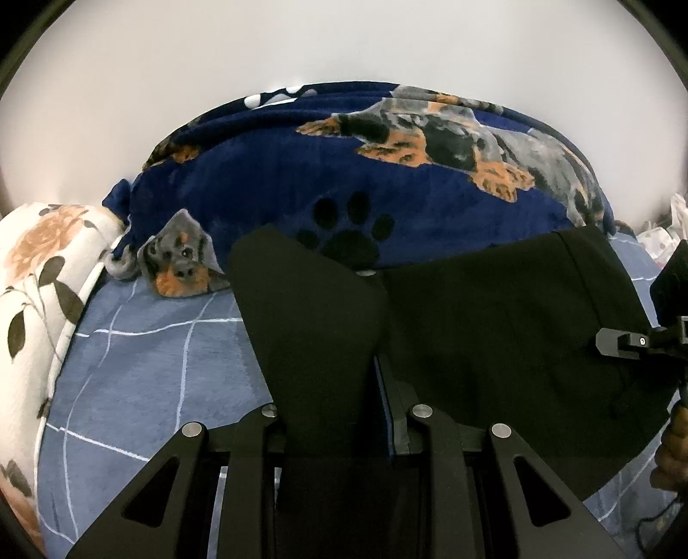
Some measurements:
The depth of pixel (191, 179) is 8.6 inches.
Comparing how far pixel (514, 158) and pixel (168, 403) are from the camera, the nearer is pixel (168, 403).
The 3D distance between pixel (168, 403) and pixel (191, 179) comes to 8.2 inches.
